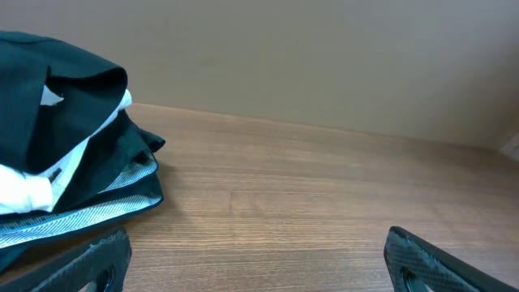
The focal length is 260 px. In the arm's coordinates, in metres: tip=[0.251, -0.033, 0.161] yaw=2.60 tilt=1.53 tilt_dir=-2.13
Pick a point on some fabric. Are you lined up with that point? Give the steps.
Fabric: at (31, 194)
Spot straight below the gripper: below the picture
Gap right in the picture: about -0.152 m
Gap up in the picture: about 0.084 m
Picture right, in the arm's axes = (cos(yaw), sin(yaw)) = (cos(2.60), sin(2.60)) = (-0.857, 0.516)
Picture up, in the arm's axes = (-sin(yaw), cos(yaw)) = (-0.516, -0.857)
Move = gap right * picture right + gap up * picture up = -0.152 * (-0.857, 0.516) + 0.084 * (-0.516, -0.857) = (0.087, -0.150) m
New position = tip + move = (0.251, -0.033) + (0.087, -0.150) = (0.338, -0.183) m
Length of the move = sqrt(0.087^2 + (-0.150)^2) = 0.173 m
Lined up (within 0.02 m)? 0.173 >= 0.02, so no
